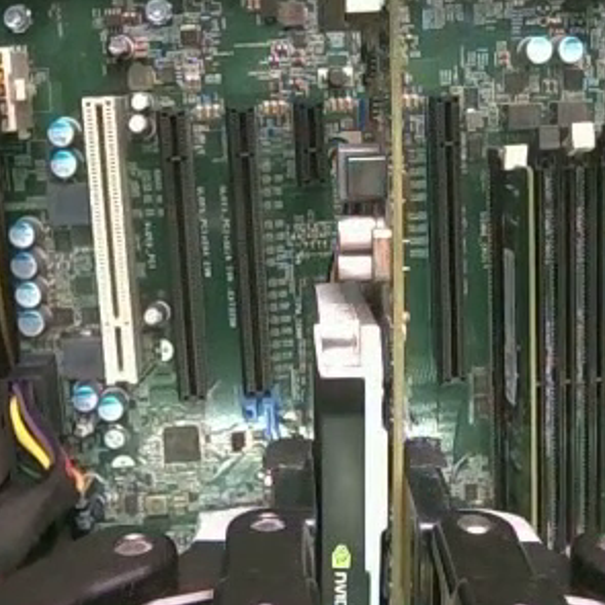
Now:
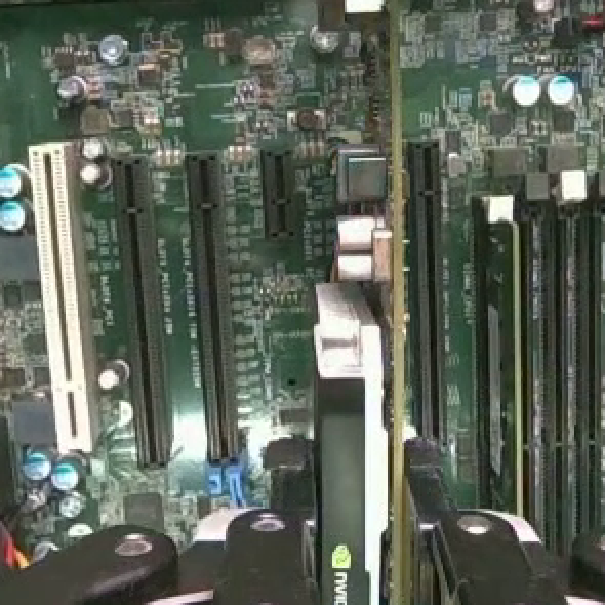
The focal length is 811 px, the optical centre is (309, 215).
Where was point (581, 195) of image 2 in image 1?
[590, 145]
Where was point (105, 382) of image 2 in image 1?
[150, 319]
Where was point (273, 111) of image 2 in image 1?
[305, 69]
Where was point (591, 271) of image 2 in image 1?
[599, 219]
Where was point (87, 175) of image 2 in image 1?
[134, 126]
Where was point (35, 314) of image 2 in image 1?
[84, 257]
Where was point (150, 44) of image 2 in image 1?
[192, 6]
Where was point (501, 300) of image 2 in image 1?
[517, 241]
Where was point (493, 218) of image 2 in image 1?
[509, 166]
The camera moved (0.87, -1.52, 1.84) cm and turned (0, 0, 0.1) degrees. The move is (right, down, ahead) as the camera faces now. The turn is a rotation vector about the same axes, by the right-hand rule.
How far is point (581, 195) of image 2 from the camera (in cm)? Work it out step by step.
Match in image 1: (590, 145)
Lens distortion: small
With the camera's turn undone = (590, 145) rotated by (0, 0, -0.1) degrees = (590, 145)
Shift in y = 145 - 195 = -50 px
Pixels from centre = 145 - 215 = -70 px
Depth = (focal length * move down - pixels from centre * move ahead) / shift = (811 * (-1.52) - (-70) * 1.84) / (-50) = (-1232.72 - (-128.8)) / (-50) = -1103.92 / (-50) = 22.1 cm
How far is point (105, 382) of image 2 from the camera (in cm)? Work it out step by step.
Match in image 1: (150, 319)
Lens distortion: small
With the camera's turn undone = (150, 319) rotated by (0, 0, -0.1) degrees = (150, 319)
Shift in y = 319 - 382 = -63 px
Pixels from centre = 319 - 215 = 104 px
Depth = (focal length * move down - pixels from centre * move ahead) / shift = (811 * (-1.52) - 104 * 1.84) / (-63) = (-1232.72 - 191.36) / (-63) = -1424.08 / (-63) = 22.6 cm
